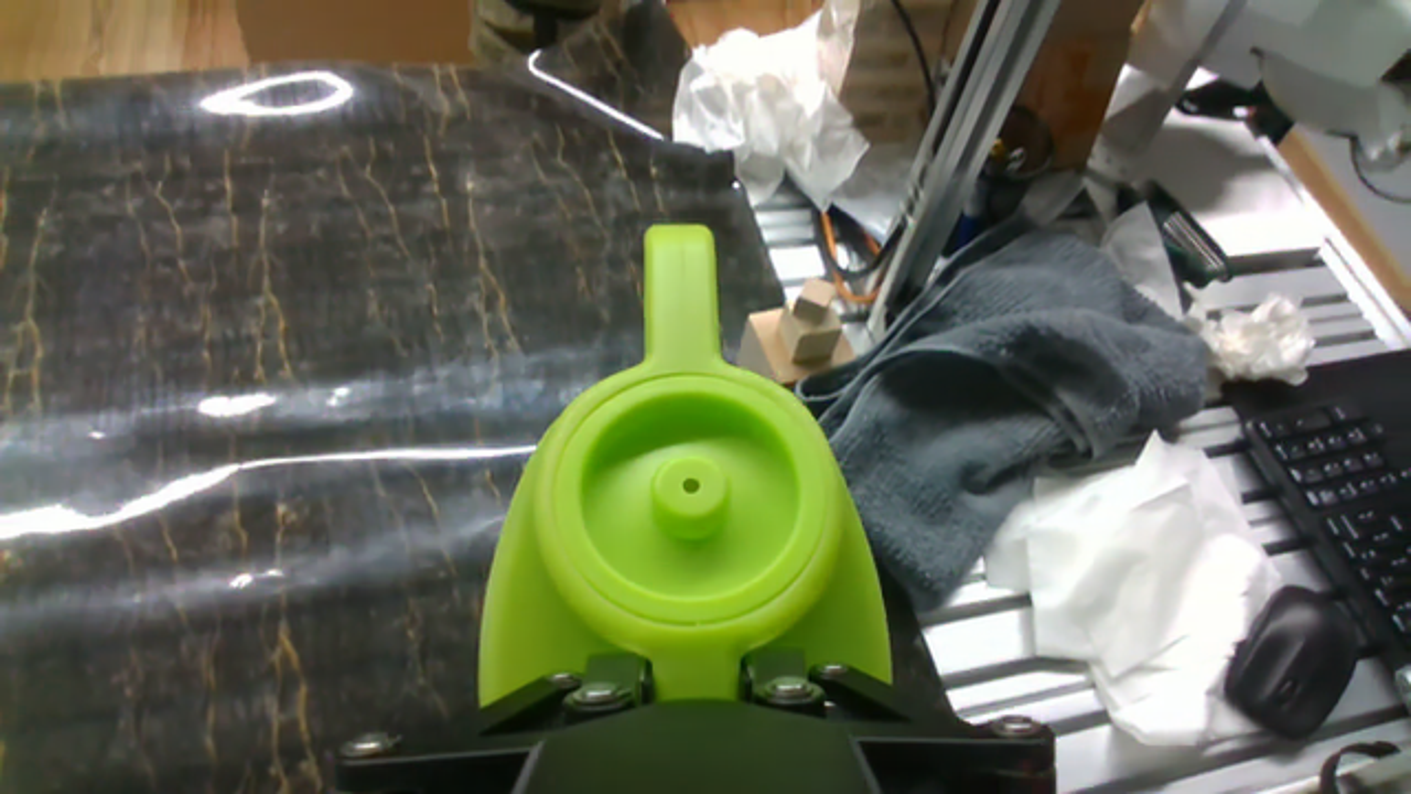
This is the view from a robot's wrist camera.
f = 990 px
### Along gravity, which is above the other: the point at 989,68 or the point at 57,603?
The point at 989,68.

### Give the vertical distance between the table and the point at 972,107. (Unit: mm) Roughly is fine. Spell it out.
Two hundred twelve millimetres.

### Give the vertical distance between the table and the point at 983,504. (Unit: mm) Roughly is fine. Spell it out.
Twenty-two millimetres.

